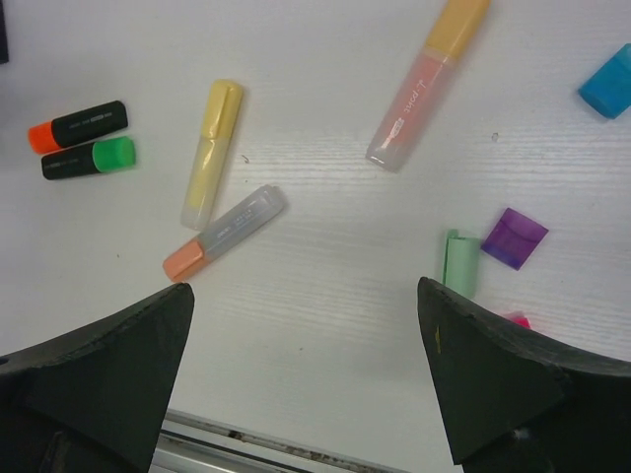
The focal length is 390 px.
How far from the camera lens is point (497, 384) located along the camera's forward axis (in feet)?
0.27

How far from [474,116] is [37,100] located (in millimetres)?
393

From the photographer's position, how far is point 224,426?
329mm

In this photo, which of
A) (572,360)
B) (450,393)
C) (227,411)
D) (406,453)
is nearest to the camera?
(572,360)

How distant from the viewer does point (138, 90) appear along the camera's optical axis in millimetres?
330

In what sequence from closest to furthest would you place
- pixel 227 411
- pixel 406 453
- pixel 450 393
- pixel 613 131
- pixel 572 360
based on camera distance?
1. pixel 572 360
2. pixel 450 393
3. pixel 613 131
4. pixel 406 453
5. pixel 227 411

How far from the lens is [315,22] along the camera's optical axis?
0.27 m

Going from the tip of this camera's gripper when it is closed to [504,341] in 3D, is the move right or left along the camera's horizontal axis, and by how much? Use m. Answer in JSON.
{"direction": "right", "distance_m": 0.046}

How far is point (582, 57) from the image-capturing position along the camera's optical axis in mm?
223

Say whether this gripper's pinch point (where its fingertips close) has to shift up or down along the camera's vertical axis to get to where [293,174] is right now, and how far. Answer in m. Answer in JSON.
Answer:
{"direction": "up", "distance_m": 0.067}

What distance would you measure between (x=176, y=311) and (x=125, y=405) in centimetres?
3.9

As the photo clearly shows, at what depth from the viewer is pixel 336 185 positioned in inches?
10.98

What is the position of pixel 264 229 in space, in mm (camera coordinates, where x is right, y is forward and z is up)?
(-40, 301, 8)

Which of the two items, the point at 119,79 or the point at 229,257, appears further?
the point at 119,79

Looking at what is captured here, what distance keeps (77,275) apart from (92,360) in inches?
13.43

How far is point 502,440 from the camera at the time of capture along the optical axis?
8.1 centimetres

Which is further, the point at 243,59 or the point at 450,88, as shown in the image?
the point at 243,59

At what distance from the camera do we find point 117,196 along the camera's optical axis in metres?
0.35

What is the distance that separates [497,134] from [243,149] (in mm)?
180

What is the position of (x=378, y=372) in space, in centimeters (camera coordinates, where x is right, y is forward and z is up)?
(4.4, 27.9, -9.6)

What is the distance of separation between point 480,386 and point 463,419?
0.02 metres

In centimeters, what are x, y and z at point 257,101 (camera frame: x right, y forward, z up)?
(-4.5, 29.4, 10.4)

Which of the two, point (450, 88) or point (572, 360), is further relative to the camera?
point (450, 88)

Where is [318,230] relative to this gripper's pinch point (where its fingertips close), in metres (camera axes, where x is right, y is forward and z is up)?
(0.006, 0.137, 0.026)

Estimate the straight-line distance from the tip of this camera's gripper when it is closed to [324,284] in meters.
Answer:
0.14

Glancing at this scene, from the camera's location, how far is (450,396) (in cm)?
11.3

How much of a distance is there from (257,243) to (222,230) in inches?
1.15
